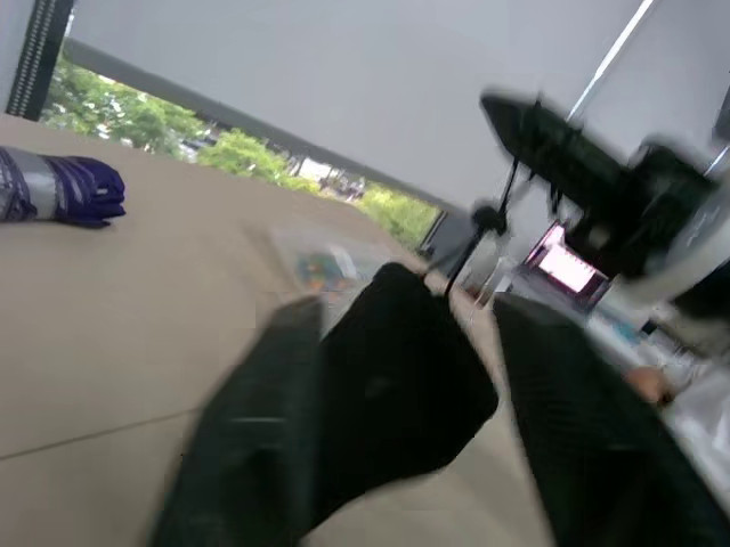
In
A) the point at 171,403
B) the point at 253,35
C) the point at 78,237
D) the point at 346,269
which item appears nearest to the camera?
the point at 171,403

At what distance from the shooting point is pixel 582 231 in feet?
0.65

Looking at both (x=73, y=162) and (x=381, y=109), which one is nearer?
(x=73, y=162)

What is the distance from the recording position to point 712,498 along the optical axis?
6.1cm

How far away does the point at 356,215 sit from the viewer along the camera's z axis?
768mm

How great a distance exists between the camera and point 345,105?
828 mm

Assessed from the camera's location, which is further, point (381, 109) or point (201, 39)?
point (381, 109)

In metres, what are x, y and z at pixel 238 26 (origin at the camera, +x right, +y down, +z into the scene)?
(-0.174, -0.357, 0.630)

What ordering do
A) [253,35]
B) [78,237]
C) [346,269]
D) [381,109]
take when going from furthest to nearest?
[381,109] → [253,35] → [346,269] → [78,237]

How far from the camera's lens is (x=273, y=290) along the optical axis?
383 millimetres

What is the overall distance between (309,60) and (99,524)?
0.73 m

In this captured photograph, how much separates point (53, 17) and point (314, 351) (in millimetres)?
595

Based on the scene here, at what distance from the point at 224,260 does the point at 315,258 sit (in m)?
0.10

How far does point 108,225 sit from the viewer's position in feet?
1.06

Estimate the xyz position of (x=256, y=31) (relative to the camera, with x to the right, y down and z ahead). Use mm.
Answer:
(-154, -361, 650)

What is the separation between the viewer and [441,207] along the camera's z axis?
1160 millimetres

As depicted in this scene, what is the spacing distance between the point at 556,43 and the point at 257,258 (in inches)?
39.56

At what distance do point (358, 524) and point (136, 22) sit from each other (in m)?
0.61

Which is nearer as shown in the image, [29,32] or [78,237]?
[78,237]

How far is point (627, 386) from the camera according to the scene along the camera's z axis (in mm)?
73

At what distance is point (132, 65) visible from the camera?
573mm

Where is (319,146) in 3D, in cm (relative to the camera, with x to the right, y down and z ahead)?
(-7.8, -24.7, 84.8)

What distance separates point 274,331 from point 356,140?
855 millimetres
